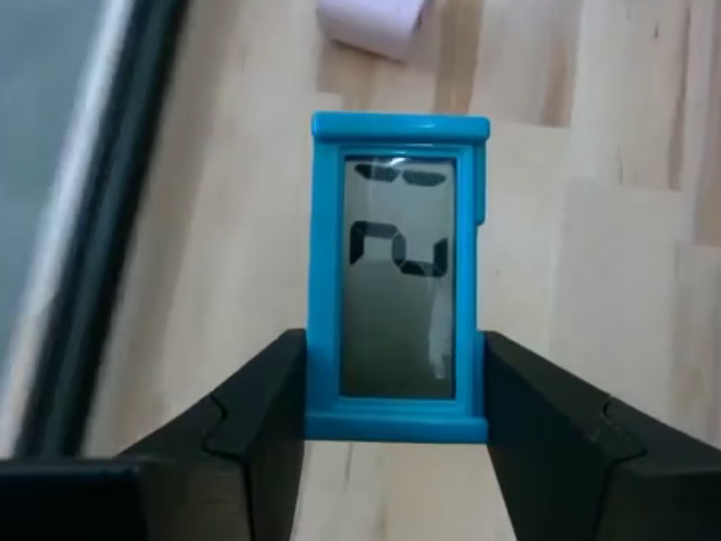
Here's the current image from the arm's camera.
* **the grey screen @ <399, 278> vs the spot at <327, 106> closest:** The grey screen @ <399, 278>
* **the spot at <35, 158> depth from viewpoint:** 248 millimetres
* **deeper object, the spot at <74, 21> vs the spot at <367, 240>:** The spot at <74, 21>
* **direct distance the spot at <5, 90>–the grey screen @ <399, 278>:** 265 millimetres
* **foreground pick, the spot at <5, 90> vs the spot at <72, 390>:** The spot at <72, 390>
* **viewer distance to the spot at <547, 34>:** 240 millimetres
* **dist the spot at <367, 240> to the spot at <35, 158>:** 224 millimetres
